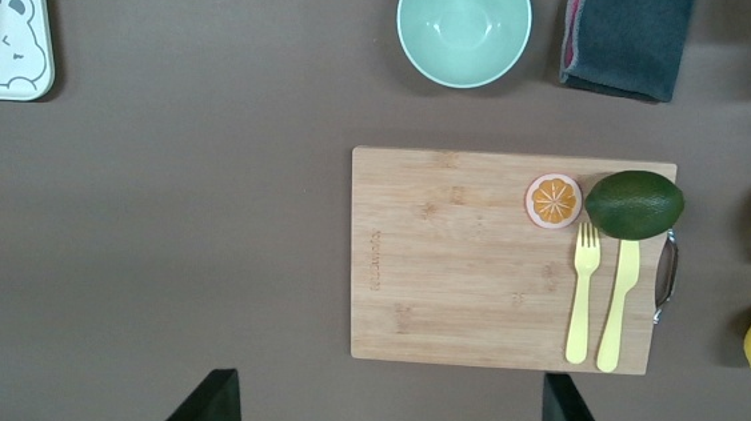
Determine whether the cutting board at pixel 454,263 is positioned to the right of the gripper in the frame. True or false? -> True.
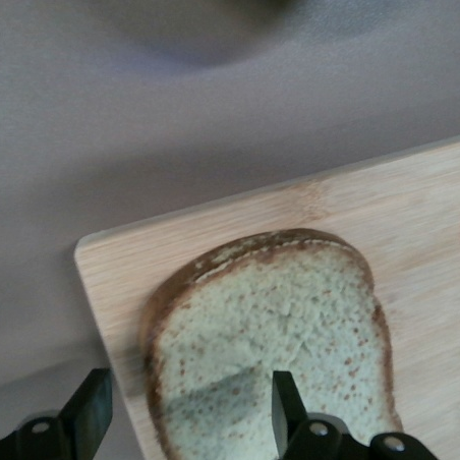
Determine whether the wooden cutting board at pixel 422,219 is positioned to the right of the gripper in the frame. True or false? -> True.
